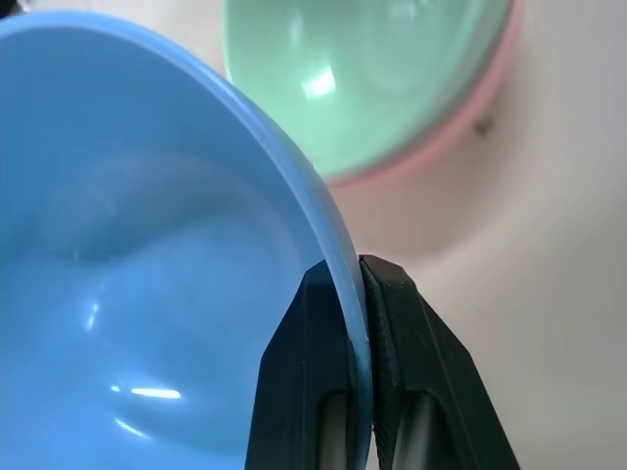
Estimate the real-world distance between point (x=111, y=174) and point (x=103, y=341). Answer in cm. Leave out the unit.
6.6
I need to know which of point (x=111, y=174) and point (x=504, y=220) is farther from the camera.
point (x=504, y=220)
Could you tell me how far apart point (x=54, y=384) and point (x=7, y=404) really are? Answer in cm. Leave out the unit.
1.6
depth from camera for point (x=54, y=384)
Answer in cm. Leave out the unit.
14.6
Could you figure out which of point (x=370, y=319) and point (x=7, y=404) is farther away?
point (x=7, y=404)
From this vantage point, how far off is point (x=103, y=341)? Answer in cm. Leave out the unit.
14.8
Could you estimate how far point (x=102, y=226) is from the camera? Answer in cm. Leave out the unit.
14.0
